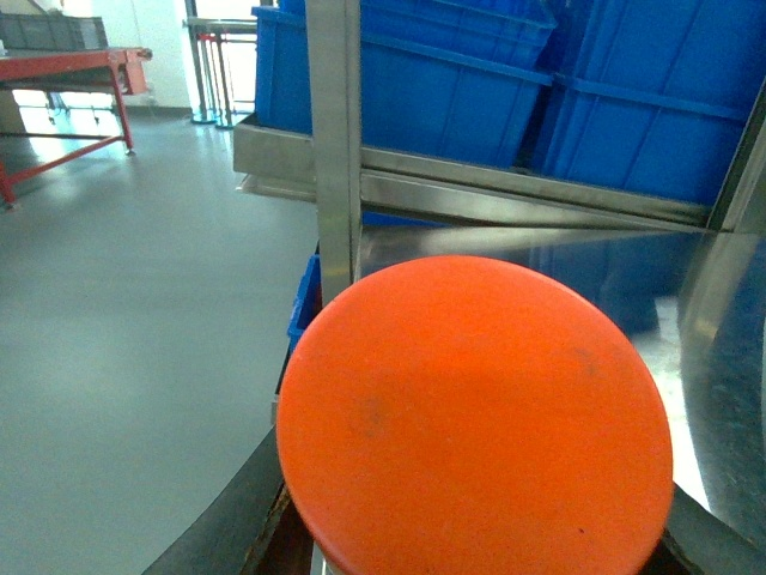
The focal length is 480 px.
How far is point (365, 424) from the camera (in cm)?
6.2
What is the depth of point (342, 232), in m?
0.733
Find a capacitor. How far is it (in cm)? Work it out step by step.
Position in the image: (479, 407)
Endpoints: (277, 415), (666, 415)
Size in the image = 666 − 277 = 389 px
True size ≈ 5.3 cm
Distance = focal length × true size / size in the image = 480 × 5.3 / 389 = 6.5 cm
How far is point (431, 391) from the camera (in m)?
0.063
